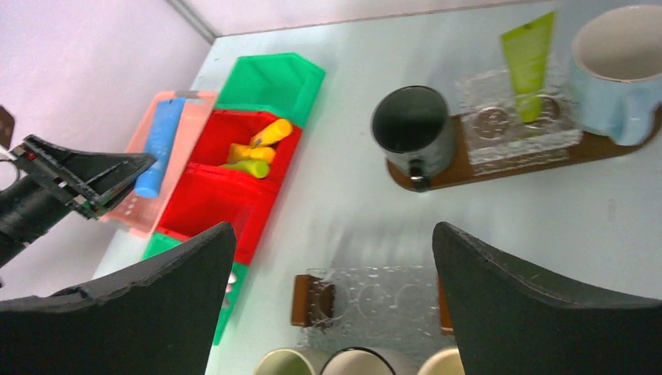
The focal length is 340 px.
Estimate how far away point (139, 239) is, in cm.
70.4
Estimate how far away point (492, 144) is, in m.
0.341
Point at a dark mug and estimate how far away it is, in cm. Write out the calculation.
Pixel: (413, 124)
Endpoints: (392, 92), (443, 171)
Size in pixels = sqrt((443 - 392)**2 + (171 - 92)**2) = 94 px
Physical size ~ 11.6 cm
Distance from the camera = focal length * physical size / size in pixels = 340 * 11.6 / 94 = 42.0 cm
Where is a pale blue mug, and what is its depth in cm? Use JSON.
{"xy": [617, 70], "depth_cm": 34.5}
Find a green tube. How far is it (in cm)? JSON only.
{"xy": [528, 57], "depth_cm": 31.5}
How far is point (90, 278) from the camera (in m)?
0.768
